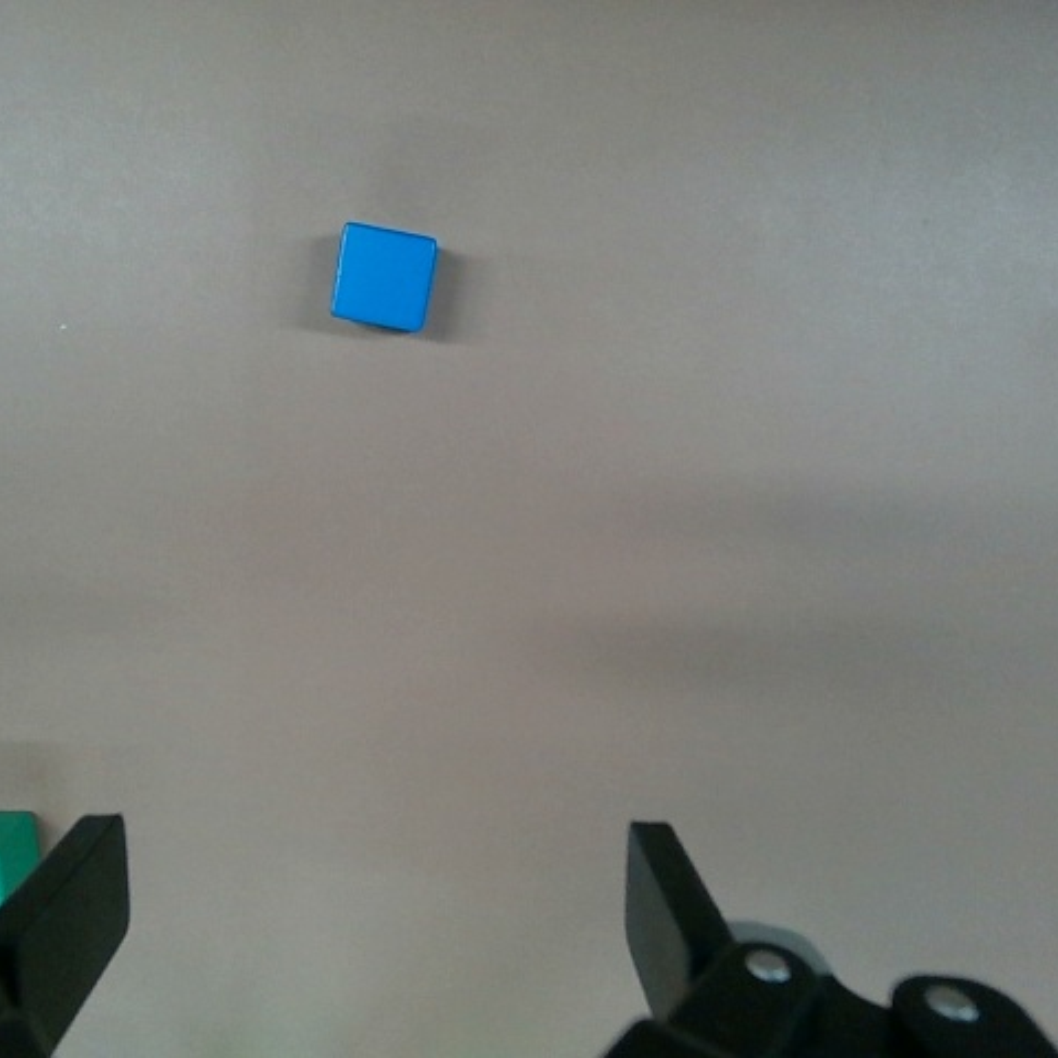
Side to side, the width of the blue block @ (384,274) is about 49 mm.
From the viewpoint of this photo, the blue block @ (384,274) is 446 mm away.
